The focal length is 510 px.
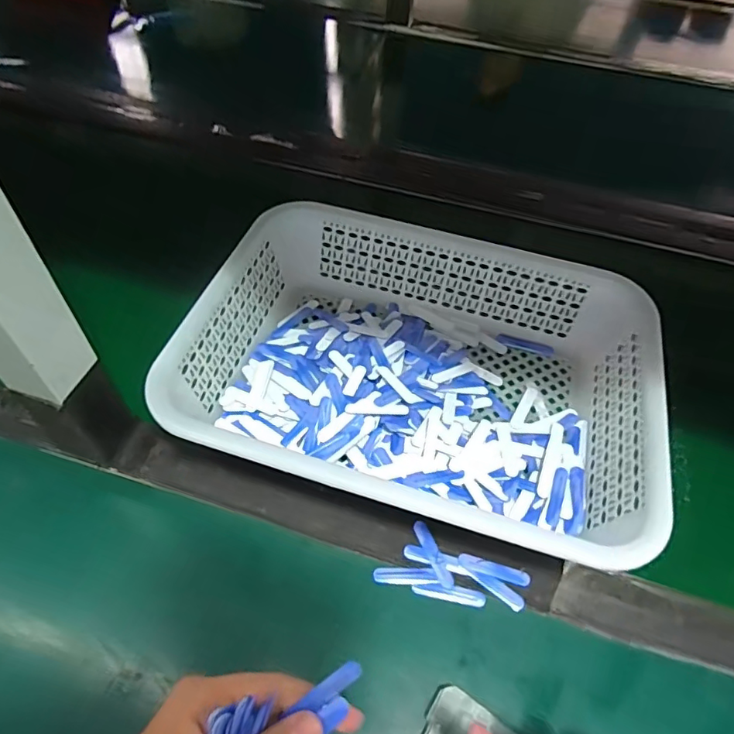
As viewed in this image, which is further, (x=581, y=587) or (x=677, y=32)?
(x=677, y=32)

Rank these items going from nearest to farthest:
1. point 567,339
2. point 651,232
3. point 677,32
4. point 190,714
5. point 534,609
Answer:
point 190,714
point 534,609
point 567,339
point 651,232
point 677,32

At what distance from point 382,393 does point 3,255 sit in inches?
10.70

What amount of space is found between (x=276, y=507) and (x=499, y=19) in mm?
1914

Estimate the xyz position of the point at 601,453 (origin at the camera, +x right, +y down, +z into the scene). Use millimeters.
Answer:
(186, 68, 408)

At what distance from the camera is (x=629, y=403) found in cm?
39.9

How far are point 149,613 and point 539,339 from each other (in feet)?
1.32

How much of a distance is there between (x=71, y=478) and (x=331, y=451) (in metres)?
0.20

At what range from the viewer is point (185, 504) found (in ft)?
1.27

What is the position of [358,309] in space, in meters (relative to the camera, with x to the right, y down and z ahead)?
(-0.009, -0.058, 0.520)

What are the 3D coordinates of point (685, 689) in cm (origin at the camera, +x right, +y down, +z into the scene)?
(20.7, 20.9, 33.4)

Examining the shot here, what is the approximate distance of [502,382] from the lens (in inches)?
18.73

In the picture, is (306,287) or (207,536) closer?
(207,536)

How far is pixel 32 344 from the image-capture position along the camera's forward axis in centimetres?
29.2

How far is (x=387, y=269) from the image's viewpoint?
0.51 meters

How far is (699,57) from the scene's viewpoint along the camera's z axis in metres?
1.32

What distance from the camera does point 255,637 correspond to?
1.153 ft

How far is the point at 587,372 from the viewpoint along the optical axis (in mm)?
479

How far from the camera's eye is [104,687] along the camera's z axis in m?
0.32

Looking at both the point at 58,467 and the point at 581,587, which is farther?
the point at 58,467

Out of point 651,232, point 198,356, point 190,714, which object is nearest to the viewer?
point 190,714

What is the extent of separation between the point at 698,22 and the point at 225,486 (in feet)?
5.26

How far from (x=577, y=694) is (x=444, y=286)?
340 mm
